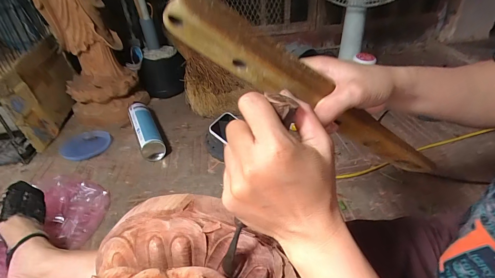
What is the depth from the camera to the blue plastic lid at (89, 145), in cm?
85.1
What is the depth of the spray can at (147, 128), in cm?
84.9
